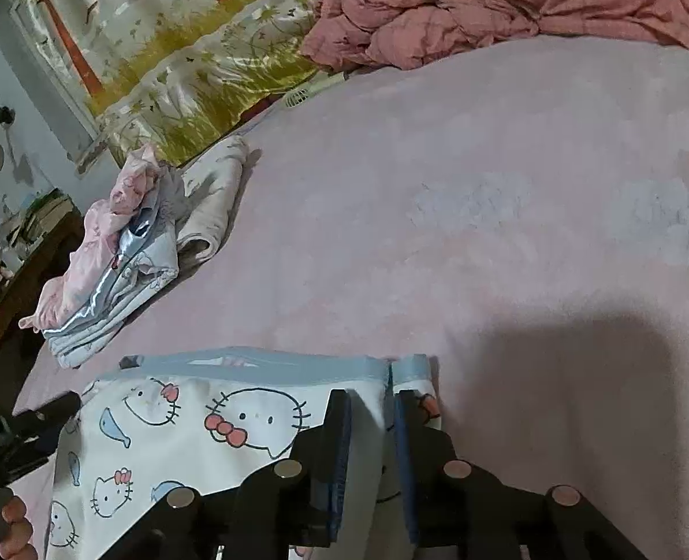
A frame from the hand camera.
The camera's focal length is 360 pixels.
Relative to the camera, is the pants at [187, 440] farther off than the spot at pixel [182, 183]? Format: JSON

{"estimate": false}

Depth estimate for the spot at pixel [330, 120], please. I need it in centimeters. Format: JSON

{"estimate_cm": 48.6}

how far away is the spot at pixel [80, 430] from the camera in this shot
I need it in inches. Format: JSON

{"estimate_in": 7.2}

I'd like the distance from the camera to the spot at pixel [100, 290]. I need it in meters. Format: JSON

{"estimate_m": 0.312}

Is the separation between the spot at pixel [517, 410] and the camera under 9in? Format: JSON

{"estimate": true}

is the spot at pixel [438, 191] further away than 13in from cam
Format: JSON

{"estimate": false}

